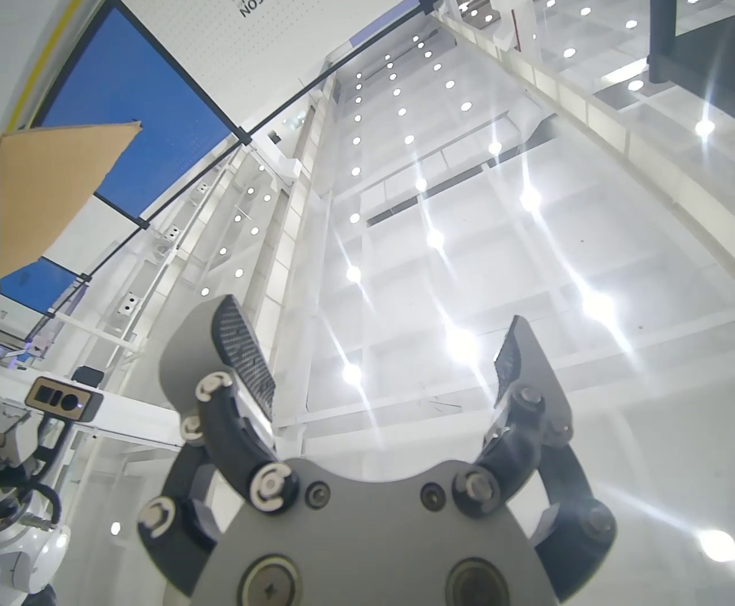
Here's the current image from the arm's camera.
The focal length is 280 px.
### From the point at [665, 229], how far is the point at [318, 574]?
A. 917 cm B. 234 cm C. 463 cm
C

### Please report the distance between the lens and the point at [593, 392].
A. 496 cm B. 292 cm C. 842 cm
B

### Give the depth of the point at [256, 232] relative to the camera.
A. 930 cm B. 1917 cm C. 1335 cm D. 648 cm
D

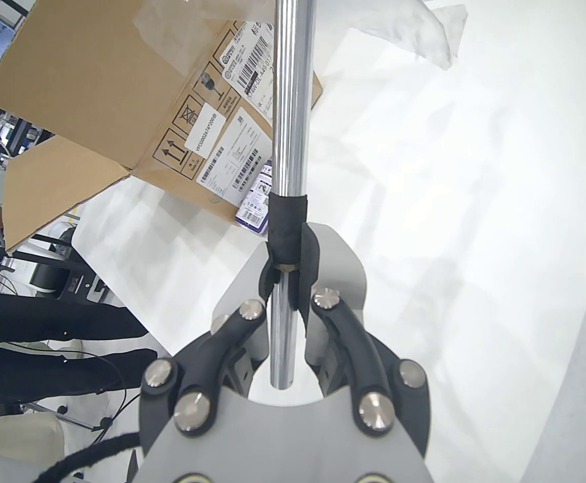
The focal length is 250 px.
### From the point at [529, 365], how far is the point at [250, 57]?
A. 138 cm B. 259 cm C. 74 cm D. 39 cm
D

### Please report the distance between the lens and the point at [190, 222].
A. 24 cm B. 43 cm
B

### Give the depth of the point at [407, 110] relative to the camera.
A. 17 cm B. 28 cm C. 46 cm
B

